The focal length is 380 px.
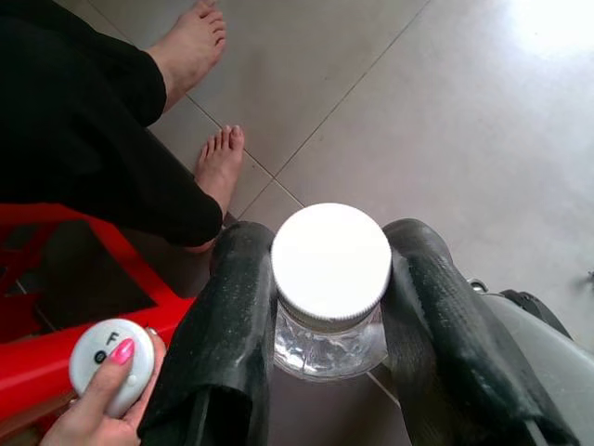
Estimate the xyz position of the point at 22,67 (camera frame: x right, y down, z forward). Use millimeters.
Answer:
(-165, -93, 223)

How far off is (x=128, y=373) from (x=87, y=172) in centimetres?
15.9

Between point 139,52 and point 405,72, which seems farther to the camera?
point 405,72

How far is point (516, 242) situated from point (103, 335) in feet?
1.894

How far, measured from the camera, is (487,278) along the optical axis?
591 millimetres

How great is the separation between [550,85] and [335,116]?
13.43 inches

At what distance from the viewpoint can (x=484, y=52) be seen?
605 millimetres

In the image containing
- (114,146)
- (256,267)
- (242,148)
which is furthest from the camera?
(242,148)

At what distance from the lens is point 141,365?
30.3 cm

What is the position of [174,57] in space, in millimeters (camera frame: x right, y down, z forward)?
(-183, -245, 551)

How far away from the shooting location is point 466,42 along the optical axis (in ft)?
2.007

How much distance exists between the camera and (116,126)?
0.294 m

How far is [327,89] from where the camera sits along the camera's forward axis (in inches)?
26.10

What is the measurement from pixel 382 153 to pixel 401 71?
0.145m

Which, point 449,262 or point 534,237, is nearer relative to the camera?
point 449,262

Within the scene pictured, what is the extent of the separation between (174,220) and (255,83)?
363 millimetres

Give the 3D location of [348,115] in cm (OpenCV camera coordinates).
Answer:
(8.7, -18.7, 65.1)

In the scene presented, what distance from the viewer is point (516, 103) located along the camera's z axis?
591mm

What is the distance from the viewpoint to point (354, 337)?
9.8cm

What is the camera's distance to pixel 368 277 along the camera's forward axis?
80mm

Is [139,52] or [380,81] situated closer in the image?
[139,52]

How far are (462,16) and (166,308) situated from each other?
66.4 centimetres

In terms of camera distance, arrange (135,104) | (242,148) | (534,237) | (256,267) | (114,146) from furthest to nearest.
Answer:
(242,148)
(534,237)
(135,104)
(114,146)
(256,267)
